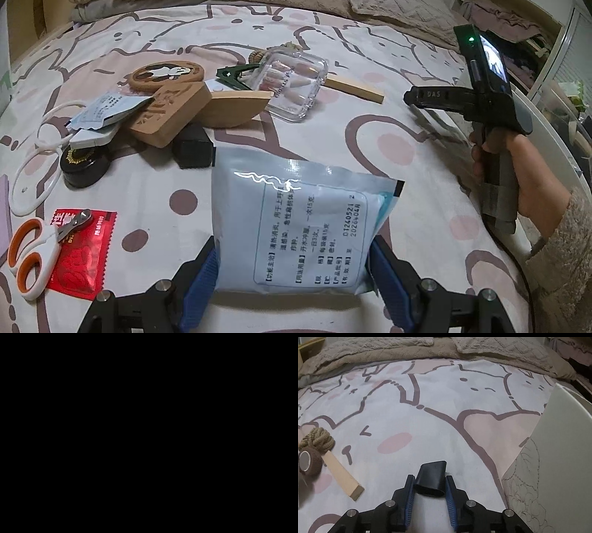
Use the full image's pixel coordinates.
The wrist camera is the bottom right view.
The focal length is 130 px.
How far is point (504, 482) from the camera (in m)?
0.119
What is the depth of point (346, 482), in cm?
11.3
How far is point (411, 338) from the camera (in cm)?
41.0
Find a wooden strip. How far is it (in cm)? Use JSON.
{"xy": [344, 477], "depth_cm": 11.7}
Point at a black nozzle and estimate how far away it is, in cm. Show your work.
Location: (431, 480)
Edges: (416, 477), (445, 479)
Apparent span = sqrt((445 - 416)^2 + (479 - 477)^2) = 29 px
Physical span: about 2.5 cm
Distance from the camera = focal length * physical span / apparent span = 130 * 2.5 / 29 = 11.2 cm
